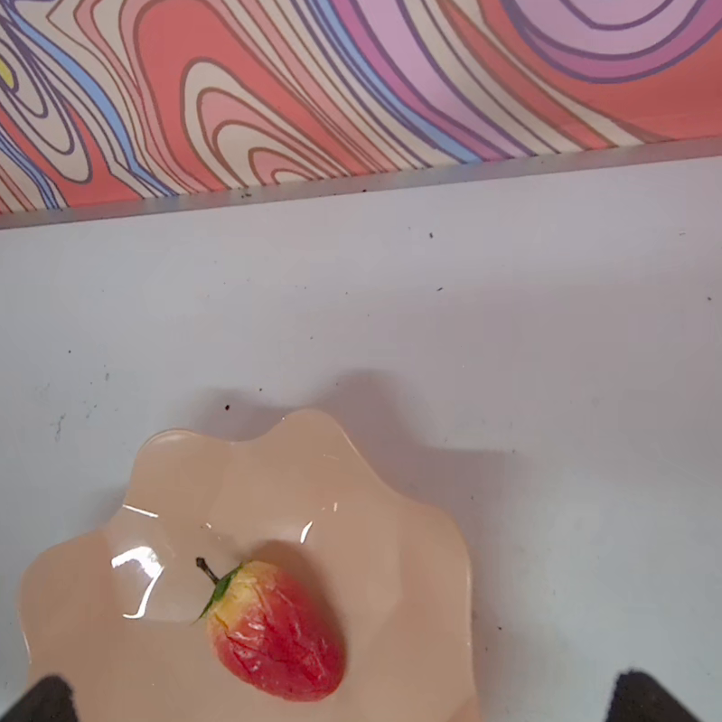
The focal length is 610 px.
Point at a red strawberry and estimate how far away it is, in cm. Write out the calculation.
Pixel: (274, 641)
Endpoints: (218, 657), (309, 596)
Span in the image = sqrt((309 - 218)**2 + (657 - 596)**2) = 110 px
Real span ~ 5.1 cm
Depth = focal length * real span / span in the image = 610 * 5.1 / 110 = 28.3 cm
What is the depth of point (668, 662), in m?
0.284
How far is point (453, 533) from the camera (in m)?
0.272
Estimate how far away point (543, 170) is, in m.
0.461
